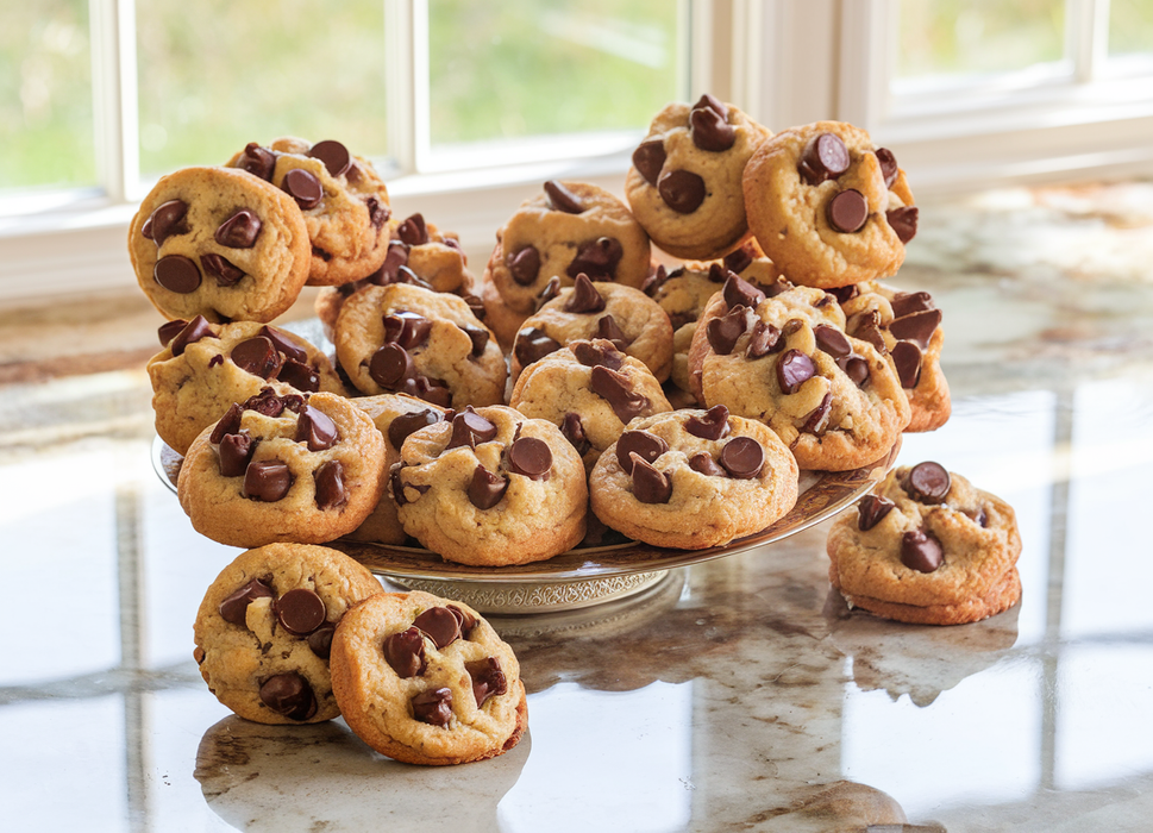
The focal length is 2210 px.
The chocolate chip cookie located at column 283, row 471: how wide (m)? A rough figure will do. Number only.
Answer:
0.06
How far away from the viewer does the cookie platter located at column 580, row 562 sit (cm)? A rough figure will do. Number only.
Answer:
67
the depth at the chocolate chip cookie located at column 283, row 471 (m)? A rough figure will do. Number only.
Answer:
0.67
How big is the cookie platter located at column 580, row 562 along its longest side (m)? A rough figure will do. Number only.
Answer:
0.23
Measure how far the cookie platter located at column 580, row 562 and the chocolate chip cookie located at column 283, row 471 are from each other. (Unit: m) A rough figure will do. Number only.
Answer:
0.09
